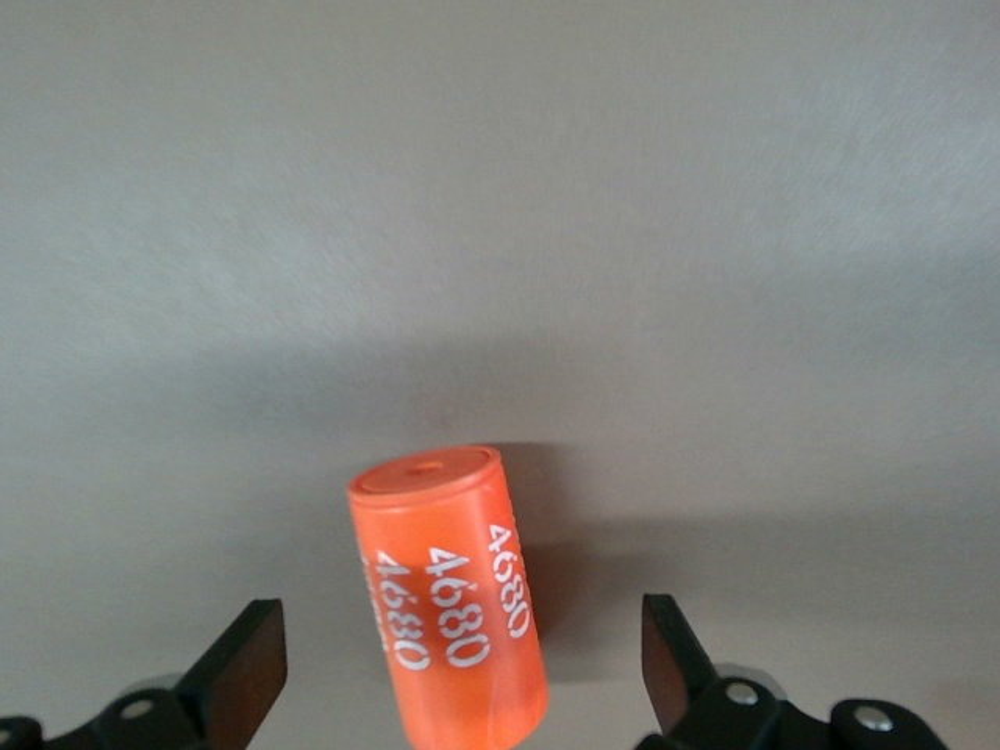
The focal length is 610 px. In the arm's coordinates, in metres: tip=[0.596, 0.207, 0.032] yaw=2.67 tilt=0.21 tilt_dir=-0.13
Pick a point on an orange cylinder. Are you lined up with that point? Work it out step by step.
Orange cylinder: at (432, 514)
Spot straight below the gripper: (468, 607)
Offset right in the image ≈ -0.009 m
Offset up in the image ≈ 0.027 m
Image right, in the arm's axes = (cos(yaw), sin(yaw)) = (cos(2.67), sin(2.67)) = (-0.891, 0.454)
Image up, in the arm's axes = (-sin(yaw), cos(yaw)) = (-0.454, -0.891)
Move = offset right * image right + offset up * image up = -0.009 * (-0.891, 0.454) + 0.027 * (-0.454, -0.891) = (-0.004, -0.028) m
New position = tip + move = (0.596, 0.207) + (-0.004, -0.028) = (0.592, 0.179) m
Length of the move = sqrt((-0.004)^2 + (-0.028)^2) = 0.028 m
Lined up (within 0.02 m)? 0.028 >= 0.02, so no
